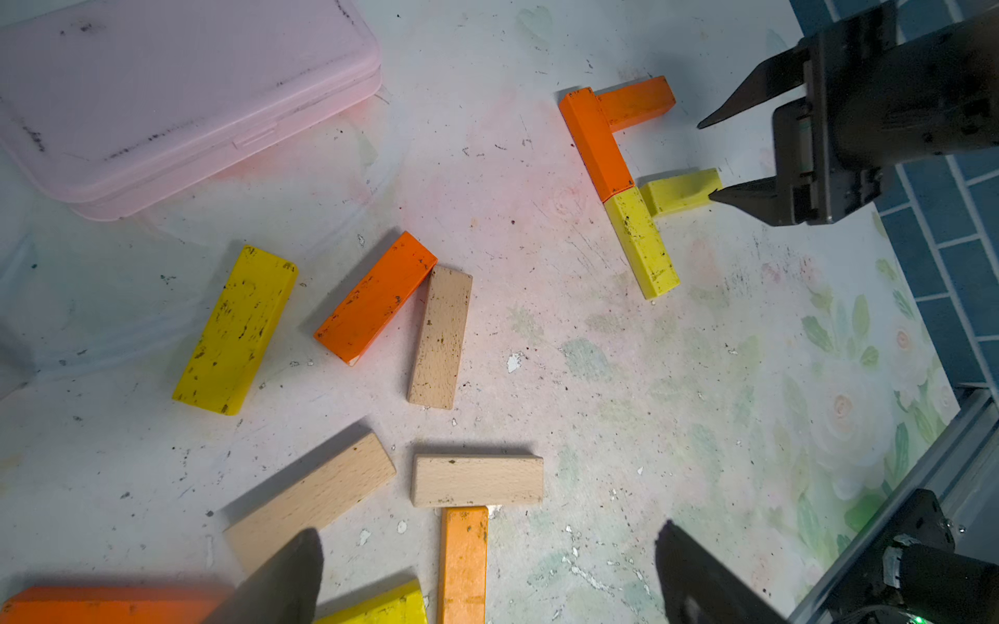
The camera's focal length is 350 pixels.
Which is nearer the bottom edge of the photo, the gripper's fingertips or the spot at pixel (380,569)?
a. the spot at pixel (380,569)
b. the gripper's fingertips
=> a
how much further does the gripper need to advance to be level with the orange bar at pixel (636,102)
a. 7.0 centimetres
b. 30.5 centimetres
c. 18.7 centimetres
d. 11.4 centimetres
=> b
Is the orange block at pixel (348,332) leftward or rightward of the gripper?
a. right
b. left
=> b
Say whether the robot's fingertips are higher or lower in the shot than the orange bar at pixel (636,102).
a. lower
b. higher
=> a
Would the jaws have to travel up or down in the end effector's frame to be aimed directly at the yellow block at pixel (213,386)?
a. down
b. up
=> a
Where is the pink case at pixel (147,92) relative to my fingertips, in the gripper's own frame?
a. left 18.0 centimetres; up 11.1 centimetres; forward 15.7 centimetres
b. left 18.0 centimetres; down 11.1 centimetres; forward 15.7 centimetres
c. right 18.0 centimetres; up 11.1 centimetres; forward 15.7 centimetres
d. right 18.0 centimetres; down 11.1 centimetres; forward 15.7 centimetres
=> a
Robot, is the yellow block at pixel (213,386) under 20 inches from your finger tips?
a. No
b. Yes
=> b
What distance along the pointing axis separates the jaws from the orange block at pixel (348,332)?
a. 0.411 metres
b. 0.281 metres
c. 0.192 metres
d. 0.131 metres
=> d
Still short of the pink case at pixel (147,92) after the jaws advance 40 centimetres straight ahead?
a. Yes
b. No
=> b
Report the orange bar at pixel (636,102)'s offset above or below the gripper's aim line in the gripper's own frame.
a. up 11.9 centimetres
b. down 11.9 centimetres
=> a
